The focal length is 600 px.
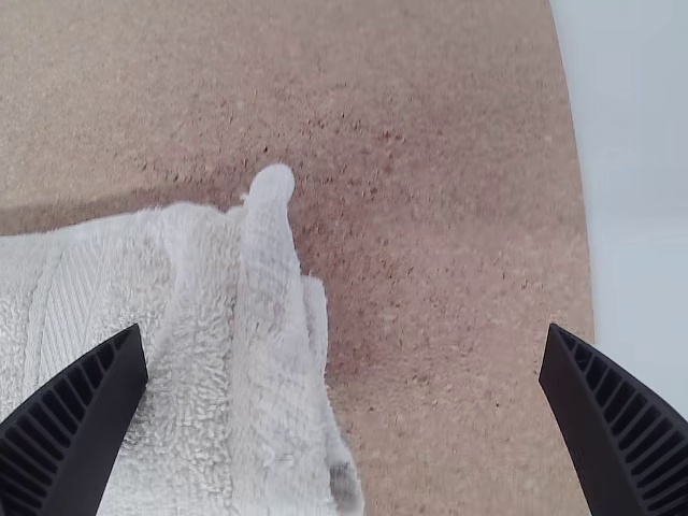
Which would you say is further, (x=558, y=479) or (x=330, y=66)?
(x=330, y=66)

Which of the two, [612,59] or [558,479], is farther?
[612,59]

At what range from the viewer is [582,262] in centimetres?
16.0

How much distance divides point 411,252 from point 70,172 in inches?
4.44

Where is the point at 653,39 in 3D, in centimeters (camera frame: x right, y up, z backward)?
(11.0, 8.5, -17.3)

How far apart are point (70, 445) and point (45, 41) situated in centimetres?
16.5

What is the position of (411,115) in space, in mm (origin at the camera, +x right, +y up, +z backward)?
(18, 46, -169)

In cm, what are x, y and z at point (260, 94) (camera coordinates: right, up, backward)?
(-2.8, 5.4, -17.3)

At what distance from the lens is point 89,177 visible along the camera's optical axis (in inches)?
6.76

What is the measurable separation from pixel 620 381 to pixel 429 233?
0.246 feet

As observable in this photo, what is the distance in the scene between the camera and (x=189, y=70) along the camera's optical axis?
0.18 metres

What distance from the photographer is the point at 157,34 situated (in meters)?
0.18

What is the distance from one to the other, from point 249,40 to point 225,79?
16 millimetres

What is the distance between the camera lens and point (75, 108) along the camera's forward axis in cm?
17.7

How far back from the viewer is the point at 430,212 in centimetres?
16.4

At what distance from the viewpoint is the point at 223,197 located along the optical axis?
0.17 meters

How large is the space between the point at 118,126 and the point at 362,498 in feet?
0.45

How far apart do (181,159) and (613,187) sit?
0.434 ft

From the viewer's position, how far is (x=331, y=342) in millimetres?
160

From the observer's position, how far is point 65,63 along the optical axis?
7.10 inches
